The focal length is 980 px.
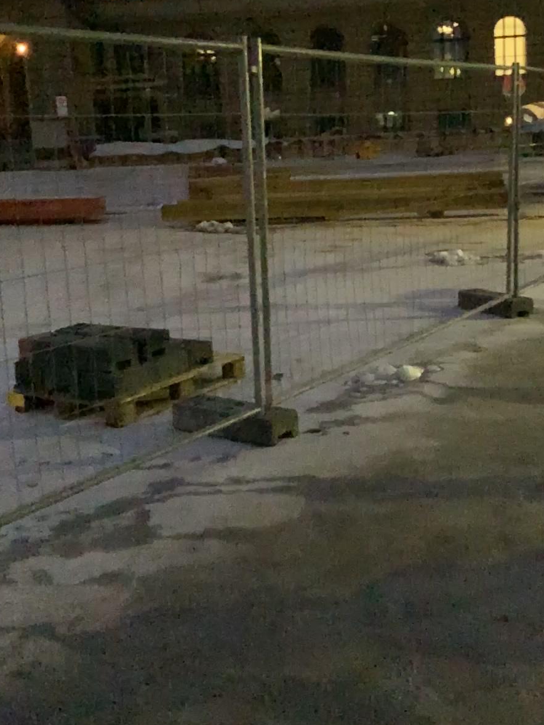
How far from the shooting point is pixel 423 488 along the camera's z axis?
4.21 metres

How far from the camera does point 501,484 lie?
4.20 m

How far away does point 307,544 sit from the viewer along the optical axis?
3741mm

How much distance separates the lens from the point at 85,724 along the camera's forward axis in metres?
2.69

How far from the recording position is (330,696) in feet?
9.03

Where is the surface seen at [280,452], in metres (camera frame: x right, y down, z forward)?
(0.04, 0.43, 4.70)

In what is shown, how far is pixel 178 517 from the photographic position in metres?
4.04

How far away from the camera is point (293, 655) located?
2979mm

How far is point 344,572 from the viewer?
350cm

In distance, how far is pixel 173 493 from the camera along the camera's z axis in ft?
14.1
